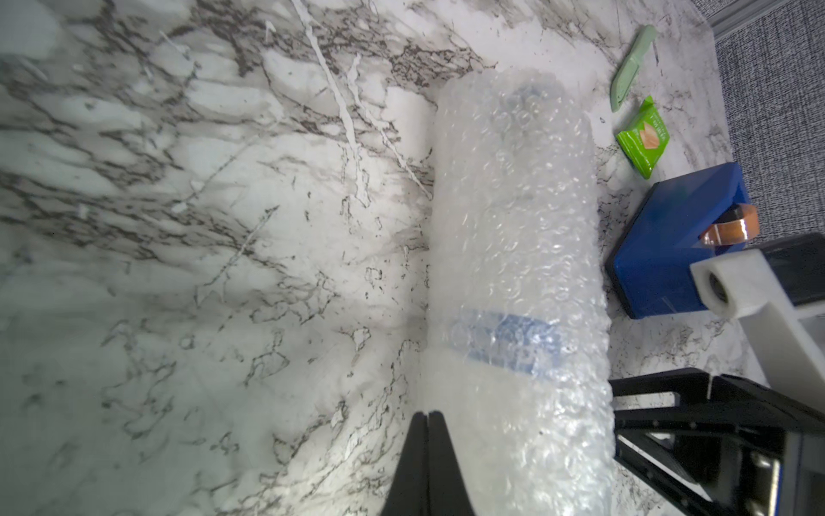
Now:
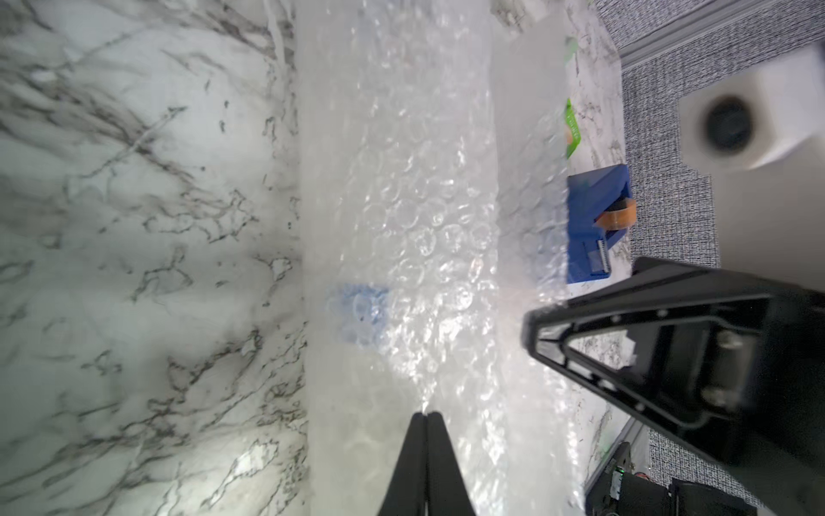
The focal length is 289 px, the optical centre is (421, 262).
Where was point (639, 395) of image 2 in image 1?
moved
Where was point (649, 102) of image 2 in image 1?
[759, 71]
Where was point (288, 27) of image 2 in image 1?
[355, 109]
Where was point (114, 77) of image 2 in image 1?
[226, 195]
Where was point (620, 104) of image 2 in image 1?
[716, 81]
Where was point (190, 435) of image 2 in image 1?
[293, 505]
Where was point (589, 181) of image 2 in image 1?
[685, 189]
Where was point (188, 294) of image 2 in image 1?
[286, 373]
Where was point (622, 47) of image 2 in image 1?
[714, 15]
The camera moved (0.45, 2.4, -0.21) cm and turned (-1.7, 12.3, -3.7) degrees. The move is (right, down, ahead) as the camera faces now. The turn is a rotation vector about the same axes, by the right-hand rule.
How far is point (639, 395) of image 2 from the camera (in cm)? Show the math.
In image 1: it moved, so can't triangulate
Depth ≈ 11.0 cm
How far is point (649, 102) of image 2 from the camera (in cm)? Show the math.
In image 1: (759, 71)
Lens distortion: small, but non-square pixels can throw off triangulation
Depth ≈ 63.0 cm
